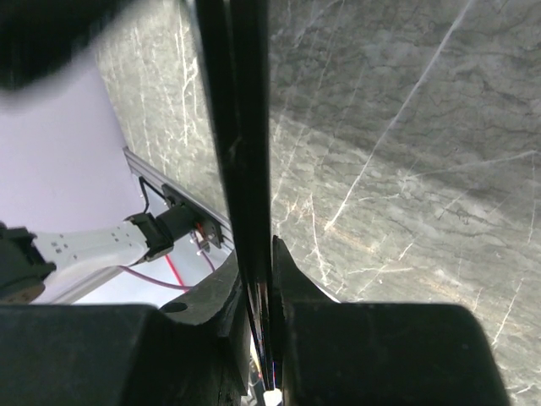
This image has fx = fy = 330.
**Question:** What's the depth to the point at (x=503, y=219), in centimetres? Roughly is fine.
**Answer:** 24

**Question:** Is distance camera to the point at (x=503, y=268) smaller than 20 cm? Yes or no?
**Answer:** no

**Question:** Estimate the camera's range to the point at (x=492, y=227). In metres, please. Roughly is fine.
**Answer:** 0.24

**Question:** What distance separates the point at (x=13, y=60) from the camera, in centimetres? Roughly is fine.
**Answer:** 10

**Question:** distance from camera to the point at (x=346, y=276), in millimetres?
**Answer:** 407

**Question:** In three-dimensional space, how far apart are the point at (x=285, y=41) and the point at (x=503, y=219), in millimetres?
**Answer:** 229

